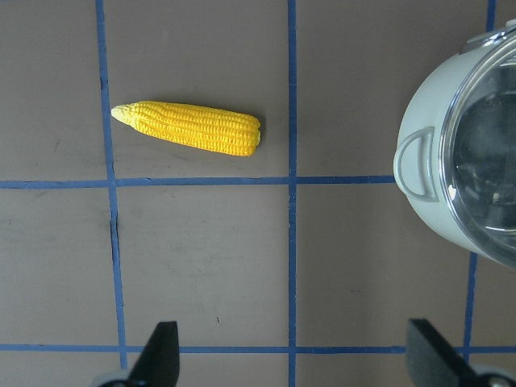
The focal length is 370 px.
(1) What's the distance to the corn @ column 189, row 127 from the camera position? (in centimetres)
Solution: 43.5 cm.
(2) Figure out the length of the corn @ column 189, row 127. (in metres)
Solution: 0.186 m.
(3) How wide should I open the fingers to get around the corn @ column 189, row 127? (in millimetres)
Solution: 48 mm.
